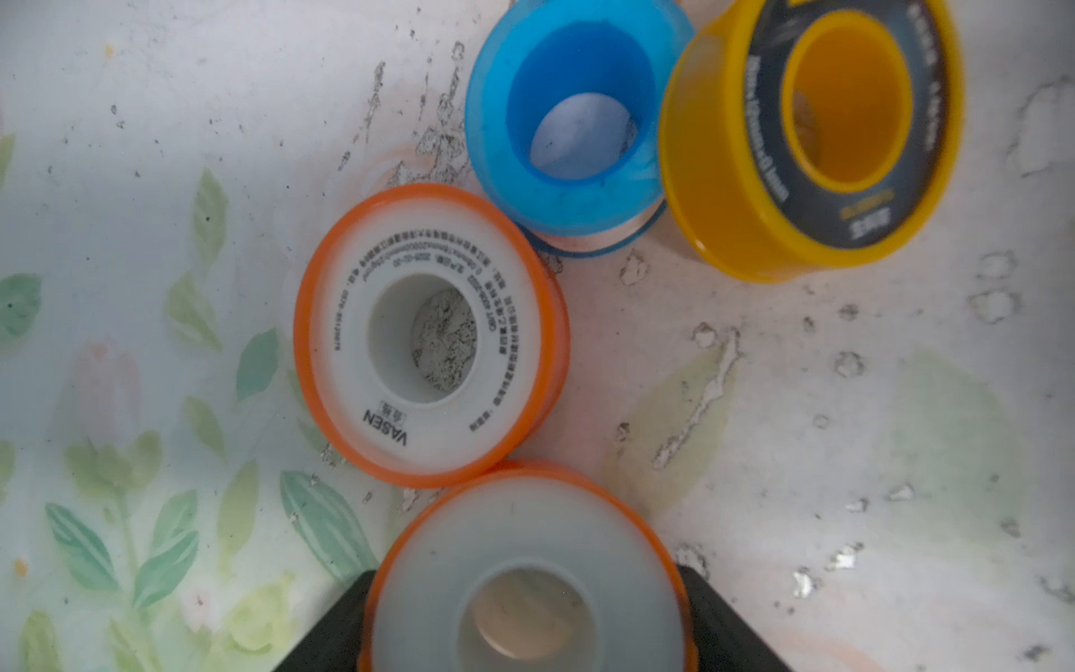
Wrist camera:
Which horizontal direction does the black-labelled yellow roll located at 774,157 take toward the orange tape roll located at 423,241 in this image, right or left?
(A) right
(B) left

B

For grasp planning: is the width of the orange tape roll located at 423,241 more than 200 mm?
(A) Yes
(B) No

B

